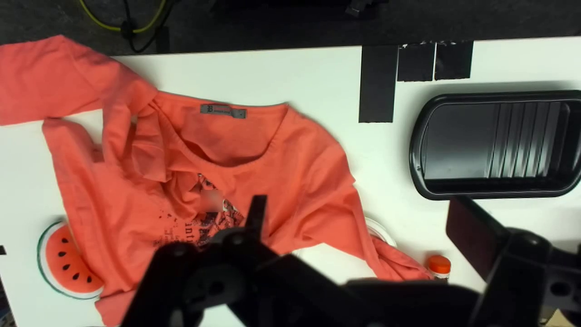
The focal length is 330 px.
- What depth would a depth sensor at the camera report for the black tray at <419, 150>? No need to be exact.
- 18 inches
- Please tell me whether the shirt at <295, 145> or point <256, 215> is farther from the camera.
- the shirt at <295, 145>
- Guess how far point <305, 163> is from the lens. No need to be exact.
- 20 inches
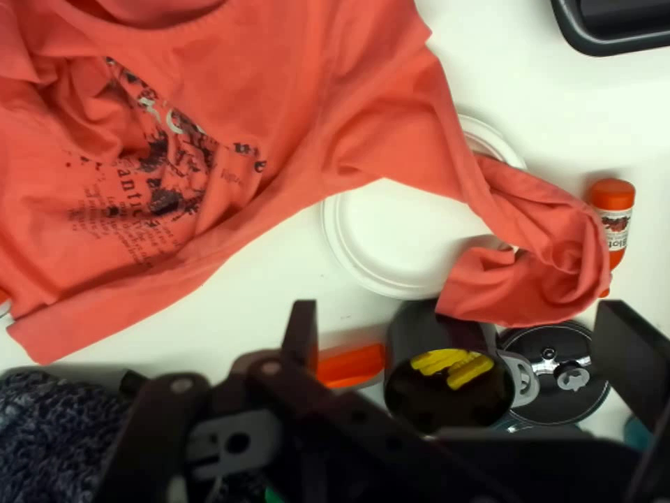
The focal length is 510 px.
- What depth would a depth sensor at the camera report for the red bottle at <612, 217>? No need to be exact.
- 16 inches
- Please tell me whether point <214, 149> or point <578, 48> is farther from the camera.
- point <214, 149>
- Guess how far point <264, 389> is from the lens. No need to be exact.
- 4 inches
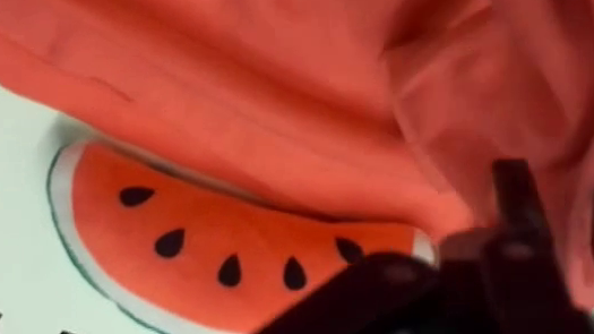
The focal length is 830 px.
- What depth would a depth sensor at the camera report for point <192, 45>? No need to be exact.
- 10 inches
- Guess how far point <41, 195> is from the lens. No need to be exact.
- 13 inches
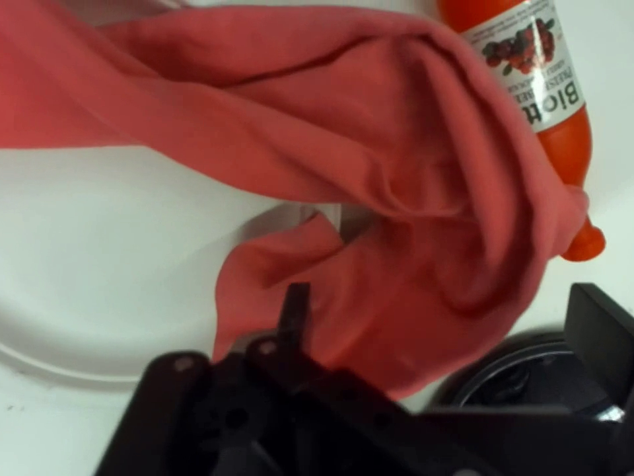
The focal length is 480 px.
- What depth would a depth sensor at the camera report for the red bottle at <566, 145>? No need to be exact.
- 6 inches
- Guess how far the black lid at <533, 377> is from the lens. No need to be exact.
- 8 inches
